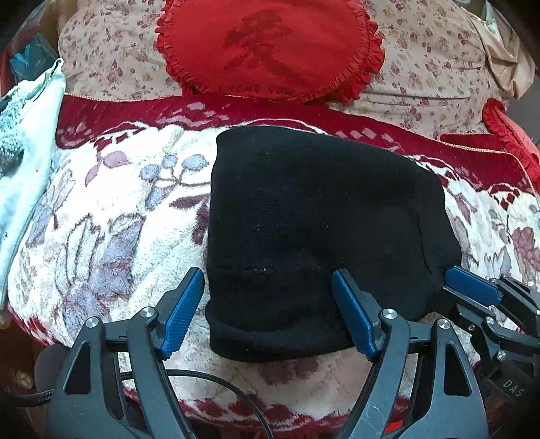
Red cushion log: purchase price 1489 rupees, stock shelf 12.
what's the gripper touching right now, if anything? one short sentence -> A blue-tipped finger appears to be pressing against the bundle of black fabric.
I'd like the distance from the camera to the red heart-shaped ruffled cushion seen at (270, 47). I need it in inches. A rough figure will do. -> 10 inches.
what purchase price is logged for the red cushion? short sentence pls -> The logged purchase price is 1489 rupees.
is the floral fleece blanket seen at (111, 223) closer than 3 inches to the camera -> No.
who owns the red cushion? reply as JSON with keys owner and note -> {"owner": null, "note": "can't tell from the photo"}
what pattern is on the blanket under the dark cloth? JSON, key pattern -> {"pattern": "floral"}
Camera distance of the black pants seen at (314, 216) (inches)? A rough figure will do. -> 5 inches.
